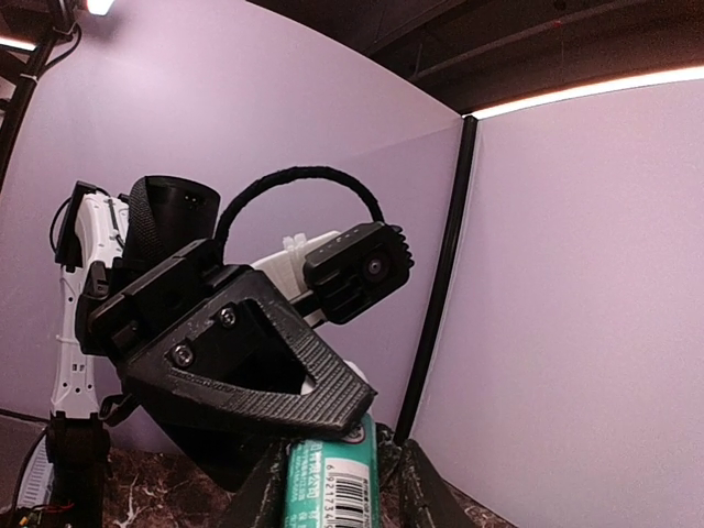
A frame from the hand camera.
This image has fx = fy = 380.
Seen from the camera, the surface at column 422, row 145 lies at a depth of 92.0 centimeters.
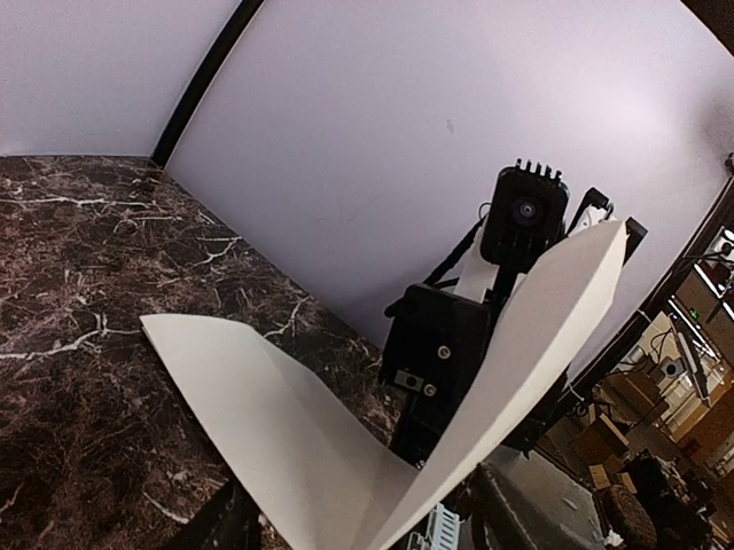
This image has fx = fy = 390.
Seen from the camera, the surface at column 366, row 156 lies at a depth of 70.8 centimeters.
